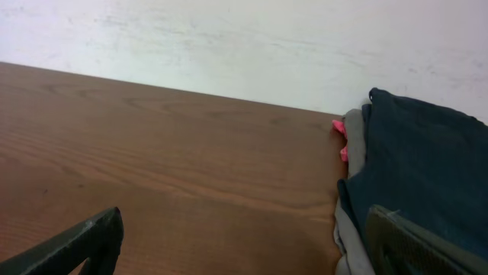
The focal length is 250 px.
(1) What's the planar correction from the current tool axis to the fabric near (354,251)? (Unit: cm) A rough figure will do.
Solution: The in-plane displacement from the gripper axis to the fabric near (354,251) amounts to 11 cm to the right and 14 cm down.
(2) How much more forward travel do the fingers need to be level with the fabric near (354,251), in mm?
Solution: Something like 108 mm.
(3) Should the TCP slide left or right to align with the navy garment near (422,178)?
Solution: The answer is right.
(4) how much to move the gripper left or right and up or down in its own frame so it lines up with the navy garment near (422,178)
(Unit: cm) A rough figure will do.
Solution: Move the gripper 24 cm to the right and 12 cm down.
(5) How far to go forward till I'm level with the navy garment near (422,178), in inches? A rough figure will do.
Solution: The navy garment near (422,178): 8 in.
